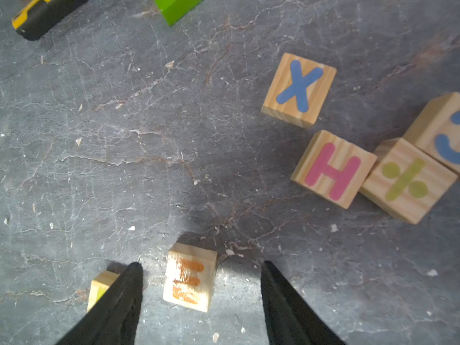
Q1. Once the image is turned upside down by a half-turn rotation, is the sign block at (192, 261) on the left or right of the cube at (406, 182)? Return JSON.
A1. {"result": "right"}

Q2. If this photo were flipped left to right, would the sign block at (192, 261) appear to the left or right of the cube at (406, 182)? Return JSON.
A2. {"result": "right"}

